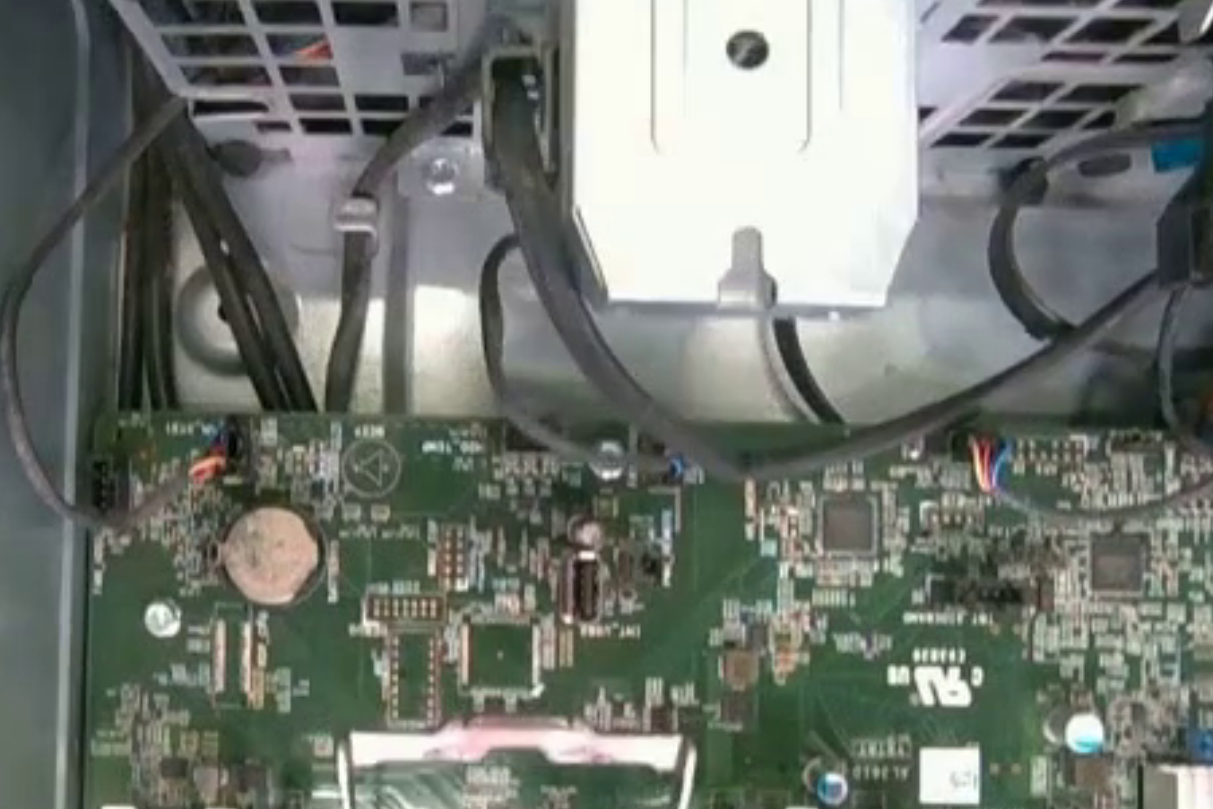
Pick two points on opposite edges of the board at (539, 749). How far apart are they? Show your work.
Actual size ≈ 22.6 cm
Opposite edges: (87, 731), (1145, 774)
Apparent size = sqrt((1145 - 87)^2 + (774 - 731)^2) = 1059 px
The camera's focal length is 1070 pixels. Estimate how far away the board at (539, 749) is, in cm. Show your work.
Distance from the camera = focal length * actual size / apparent size = 1070 * 22.6 / 1059 = 22.8 cm
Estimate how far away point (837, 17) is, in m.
0.149
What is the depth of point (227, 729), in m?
0.227
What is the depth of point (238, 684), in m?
0.227
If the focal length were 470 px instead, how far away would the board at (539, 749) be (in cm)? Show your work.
Distance from the camera = focal length * actual size / apparent size = 470 * 22.6 / 1059 = 10.0 cm
